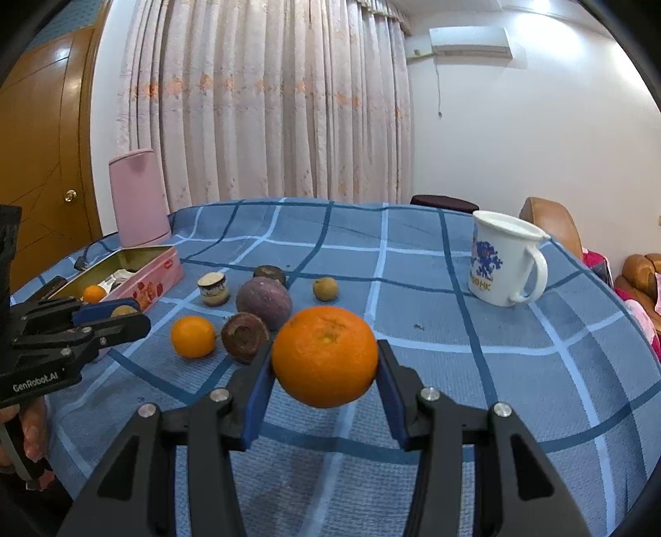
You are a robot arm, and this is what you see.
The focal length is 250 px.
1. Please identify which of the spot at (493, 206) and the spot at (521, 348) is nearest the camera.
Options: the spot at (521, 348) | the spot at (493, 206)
the spot at (521, 348)
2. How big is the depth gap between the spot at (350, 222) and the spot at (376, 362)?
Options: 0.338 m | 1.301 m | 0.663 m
0.338 m
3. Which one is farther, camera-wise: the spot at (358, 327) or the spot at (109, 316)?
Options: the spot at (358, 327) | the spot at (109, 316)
the spot at (109, 316)
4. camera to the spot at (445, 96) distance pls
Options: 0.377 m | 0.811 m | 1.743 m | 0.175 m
1.743 m
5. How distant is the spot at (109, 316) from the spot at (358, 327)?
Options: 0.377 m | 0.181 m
0.181 m
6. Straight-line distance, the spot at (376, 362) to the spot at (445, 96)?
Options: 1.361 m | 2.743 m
2.743 m
